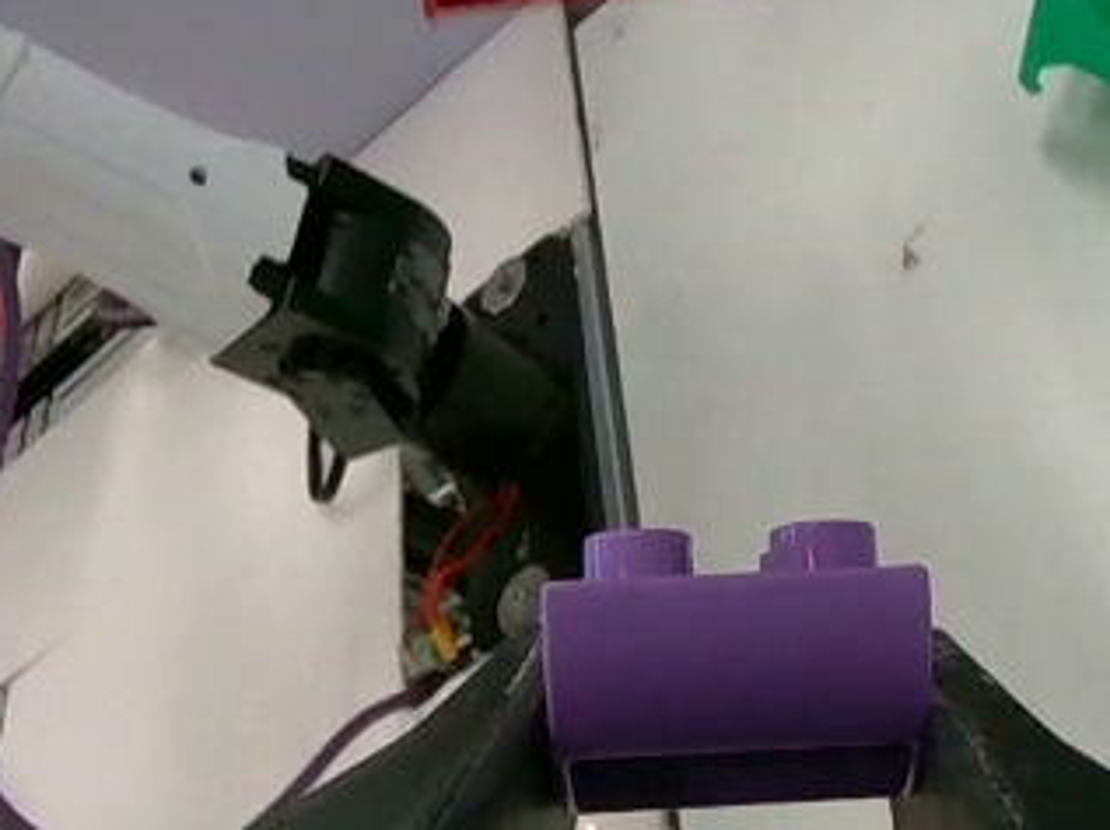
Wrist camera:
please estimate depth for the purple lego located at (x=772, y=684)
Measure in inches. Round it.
5
